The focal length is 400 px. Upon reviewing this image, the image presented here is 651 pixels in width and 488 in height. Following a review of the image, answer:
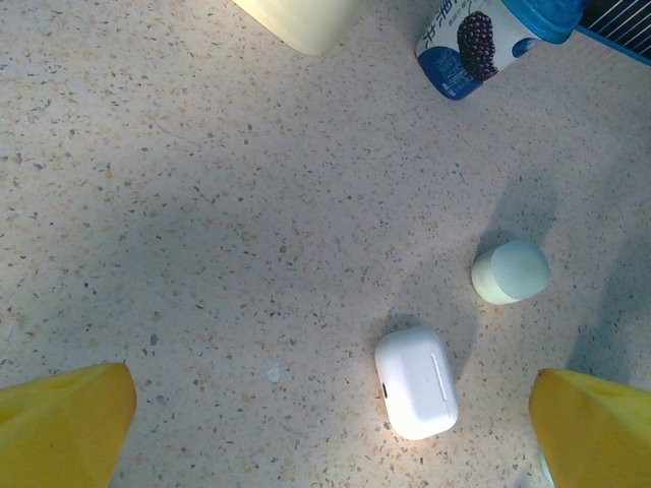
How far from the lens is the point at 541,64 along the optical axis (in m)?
0.434

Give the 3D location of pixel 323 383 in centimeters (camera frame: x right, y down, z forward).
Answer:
(-0.1, 7.8, 22.0)

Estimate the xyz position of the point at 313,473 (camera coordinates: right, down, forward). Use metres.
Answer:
(-0.006, 0.119, 0.203)

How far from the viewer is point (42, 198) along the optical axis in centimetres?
19.5

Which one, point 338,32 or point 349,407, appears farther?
point 338,32

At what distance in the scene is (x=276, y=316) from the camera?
0.729ft

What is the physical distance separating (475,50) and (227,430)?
309mm

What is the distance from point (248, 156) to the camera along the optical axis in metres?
0.249

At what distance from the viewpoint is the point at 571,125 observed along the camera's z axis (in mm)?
415

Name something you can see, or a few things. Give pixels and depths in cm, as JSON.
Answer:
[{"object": "shut white case", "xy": [416, 382], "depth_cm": 21.9}, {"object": "blue yoghurt cup", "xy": [478, 41], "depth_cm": 29.3}, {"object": "pale green case", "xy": [510, 271], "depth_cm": 27.0}]

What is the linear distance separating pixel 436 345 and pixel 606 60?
0.498 meters

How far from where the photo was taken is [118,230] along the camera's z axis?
0.670 feet

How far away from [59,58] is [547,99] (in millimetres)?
434

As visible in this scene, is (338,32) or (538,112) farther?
(538,112)

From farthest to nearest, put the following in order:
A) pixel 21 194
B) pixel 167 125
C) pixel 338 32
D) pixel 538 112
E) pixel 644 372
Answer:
pixel 538 112 > pixel 644 372 > pixel 338 32 > pixel 167 125 > pixel 21 194

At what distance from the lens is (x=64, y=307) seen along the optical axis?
0.183 metres

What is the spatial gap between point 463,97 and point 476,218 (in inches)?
4.45

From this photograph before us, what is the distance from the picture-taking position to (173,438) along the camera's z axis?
0.183m
